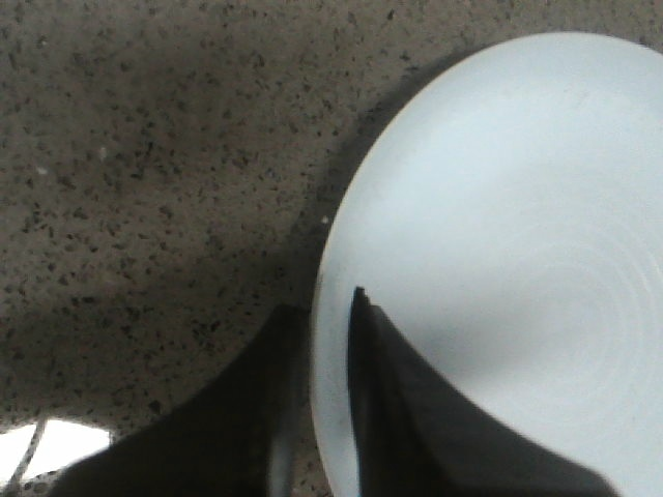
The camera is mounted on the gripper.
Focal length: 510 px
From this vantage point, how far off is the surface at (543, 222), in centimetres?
Roughly 16.7 centimetres
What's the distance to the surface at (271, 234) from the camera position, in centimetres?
Roughly 14.8 centimetres
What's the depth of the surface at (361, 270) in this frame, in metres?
Roughly 0.146 metres
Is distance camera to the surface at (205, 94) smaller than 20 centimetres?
Yes
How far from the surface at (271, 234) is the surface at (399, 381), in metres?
Roughly 0.070 metres
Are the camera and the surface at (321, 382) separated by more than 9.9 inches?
No
